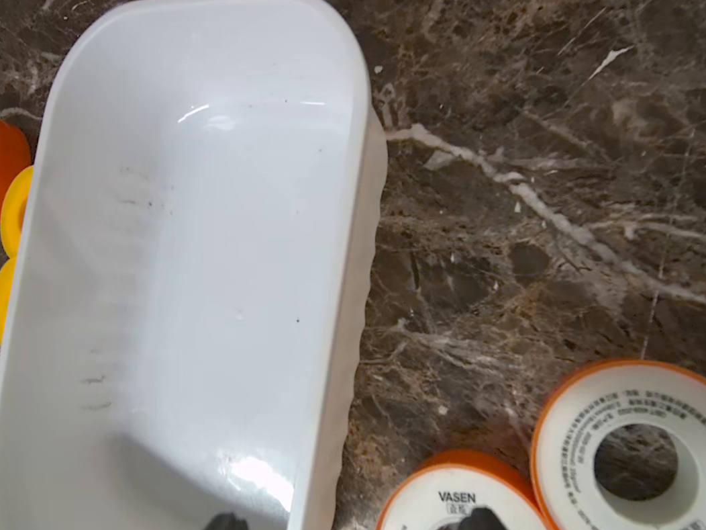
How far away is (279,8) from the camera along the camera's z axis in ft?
0.574

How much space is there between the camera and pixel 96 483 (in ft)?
0.752

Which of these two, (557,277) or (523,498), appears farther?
(557,277)

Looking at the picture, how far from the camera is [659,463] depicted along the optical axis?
0.171m

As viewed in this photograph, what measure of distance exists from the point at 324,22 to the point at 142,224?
0.153 metres

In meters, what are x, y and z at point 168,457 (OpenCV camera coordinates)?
(-0.101, 0.098, 0.243)

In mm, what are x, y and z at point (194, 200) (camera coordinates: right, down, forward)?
(-89, -33, 253)

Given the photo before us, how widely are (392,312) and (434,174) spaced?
0.063 meters

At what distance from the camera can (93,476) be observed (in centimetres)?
23.0

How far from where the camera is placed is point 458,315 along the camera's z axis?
7.92 inches

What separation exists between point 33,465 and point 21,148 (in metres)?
0.207

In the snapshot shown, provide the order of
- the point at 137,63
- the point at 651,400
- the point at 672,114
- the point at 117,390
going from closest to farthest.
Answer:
the point at 651,400
the point at 672,114
the point at 137,63
the point at 117,390

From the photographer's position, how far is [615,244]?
182 millimetres

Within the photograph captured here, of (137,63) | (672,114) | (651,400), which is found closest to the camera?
(651,400)

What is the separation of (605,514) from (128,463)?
229mm

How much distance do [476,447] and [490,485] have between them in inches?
0.95

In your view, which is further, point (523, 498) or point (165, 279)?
point (165, 279)

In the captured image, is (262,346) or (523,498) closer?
(523,498)

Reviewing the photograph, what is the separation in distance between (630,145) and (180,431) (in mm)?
249

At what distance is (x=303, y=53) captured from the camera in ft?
0.636

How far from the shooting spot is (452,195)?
0.681 feet

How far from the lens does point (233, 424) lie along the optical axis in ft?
0.754

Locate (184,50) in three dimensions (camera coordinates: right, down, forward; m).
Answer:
(-0.078, -0.092, 0.210)
